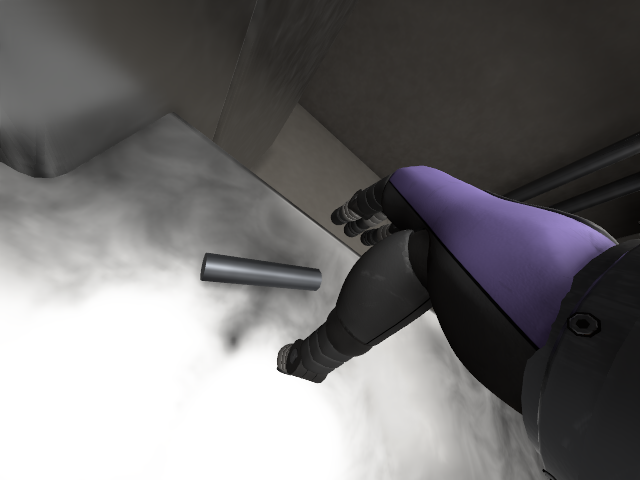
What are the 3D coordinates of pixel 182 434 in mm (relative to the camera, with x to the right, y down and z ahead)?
(-84, 119, 149)

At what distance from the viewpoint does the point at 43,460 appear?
0.388 ft

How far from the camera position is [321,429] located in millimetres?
195

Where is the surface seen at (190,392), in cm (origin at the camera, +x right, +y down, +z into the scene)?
(-8.4, 10.0, 15.9)

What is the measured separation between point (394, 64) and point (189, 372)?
179.7cm

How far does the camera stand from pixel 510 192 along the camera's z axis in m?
1.639

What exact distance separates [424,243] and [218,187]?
0.203m

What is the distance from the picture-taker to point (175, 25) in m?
0.166

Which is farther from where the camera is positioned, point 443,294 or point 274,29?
point 274,29

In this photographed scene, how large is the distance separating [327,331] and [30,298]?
168 mm

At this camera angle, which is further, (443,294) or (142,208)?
(142,208)

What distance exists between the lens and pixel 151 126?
0.213 meters

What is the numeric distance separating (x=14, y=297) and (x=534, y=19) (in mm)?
1893

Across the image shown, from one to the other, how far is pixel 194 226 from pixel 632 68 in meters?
2.031

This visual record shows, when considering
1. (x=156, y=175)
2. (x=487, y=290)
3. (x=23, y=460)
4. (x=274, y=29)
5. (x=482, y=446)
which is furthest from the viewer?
(x=274, y=29)

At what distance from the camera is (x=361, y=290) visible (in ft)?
0.286

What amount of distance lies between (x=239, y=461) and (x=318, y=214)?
4.458 feet

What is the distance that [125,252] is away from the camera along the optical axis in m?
0.168

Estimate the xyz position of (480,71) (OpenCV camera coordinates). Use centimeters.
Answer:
(88.9, -93.3, 134.9)

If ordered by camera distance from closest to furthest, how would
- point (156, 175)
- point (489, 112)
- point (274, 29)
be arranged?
point (156, 175) < point (274, 29) < point (489, 112)

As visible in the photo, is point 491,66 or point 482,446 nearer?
point 482,446

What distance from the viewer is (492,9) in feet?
3.842

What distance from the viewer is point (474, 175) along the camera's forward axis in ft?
5.829
